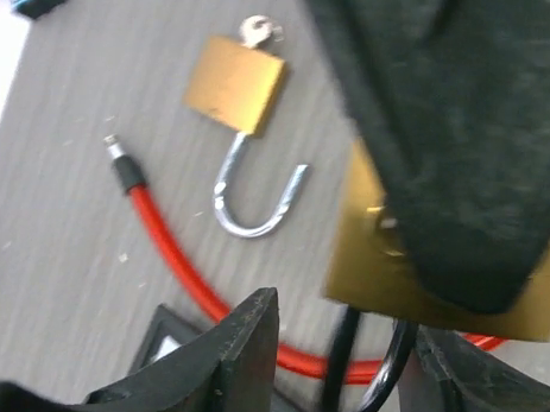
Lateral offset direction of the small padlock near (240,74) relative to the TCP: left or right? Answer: left
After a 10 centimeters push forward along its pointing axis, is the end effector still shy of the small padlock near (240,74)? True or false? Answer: True.
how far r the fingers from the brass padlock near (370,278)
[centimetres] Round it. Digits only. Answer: 8
